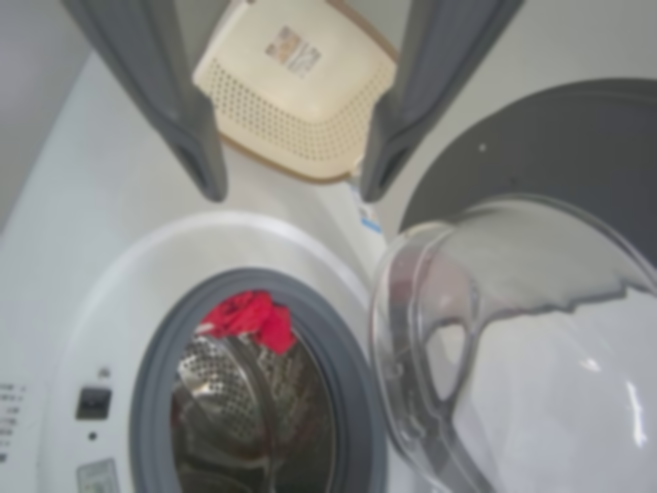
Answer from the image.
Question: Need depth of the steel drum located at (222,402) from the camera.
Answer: Approximately 0.673 m.

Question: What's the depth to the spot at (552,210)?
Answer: Approximately 0.252 m.

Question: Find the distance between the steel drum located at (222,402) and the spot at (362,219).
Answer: Approximately 0.457 m.

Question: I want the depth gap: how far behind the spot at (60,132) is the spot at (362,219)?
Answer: Approximately 0.382 m.

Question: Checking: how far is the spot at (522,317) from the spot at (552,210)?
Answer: Approximately 0.084 m.

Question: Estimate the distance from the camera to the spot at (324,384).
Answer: Approximately 0.532 m.

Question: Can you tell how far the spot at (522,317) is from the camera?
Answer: Approximately 0.230 m.

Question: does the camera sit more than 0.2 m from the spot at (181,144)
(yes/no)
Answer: No.

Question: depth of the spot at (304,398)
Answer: Approximately 0.688 m.

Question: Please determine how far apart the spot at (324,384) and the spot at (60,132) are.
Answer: Approximately 0.471 m.

